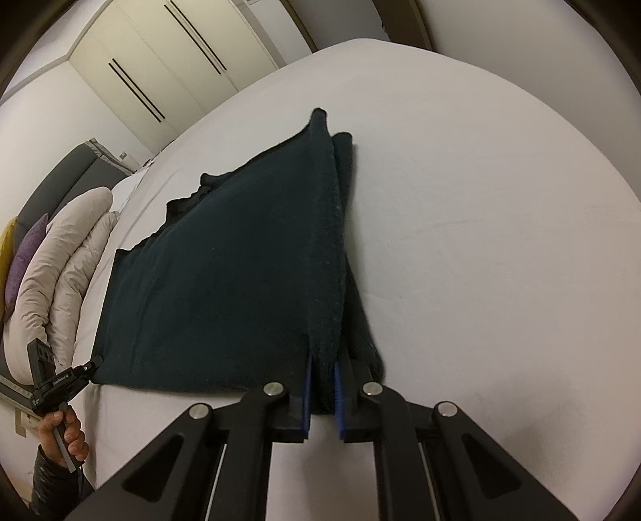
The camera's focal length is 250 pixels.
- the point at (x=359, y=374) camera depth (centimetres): 8.8
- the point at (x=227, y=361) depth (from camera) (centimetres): 14.4
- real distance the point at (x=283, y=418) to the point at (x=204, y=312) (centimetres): 13.1
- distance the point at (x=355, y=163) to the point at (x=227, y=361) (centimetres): 18.0
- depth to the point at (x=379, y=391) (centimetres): 7.6
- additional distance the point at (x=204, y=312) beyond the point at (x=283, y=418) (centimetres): 10.3
